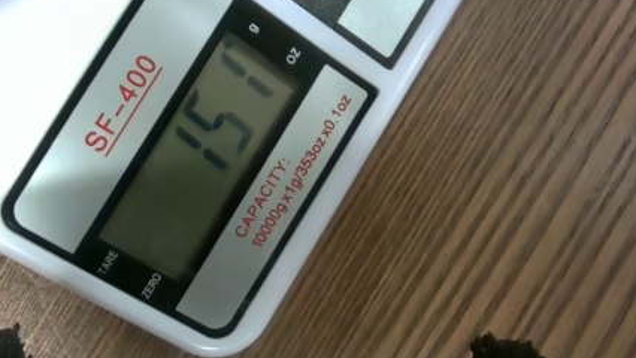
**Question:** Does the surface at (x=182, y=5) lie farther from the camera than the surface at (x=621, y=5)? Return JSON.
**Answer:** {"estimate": false}

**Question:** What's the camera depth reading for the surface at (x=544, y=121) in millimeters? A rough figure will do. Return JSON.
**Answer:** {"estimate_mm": 141}

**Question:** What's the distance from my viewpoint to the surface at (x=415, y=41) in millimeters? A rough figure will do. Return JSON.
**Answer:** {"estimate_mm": 116}

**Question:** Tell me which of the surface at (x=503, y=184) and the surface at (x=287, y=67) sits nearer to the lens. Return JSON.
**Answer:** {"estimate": "surface at (x=287, y=67)"}

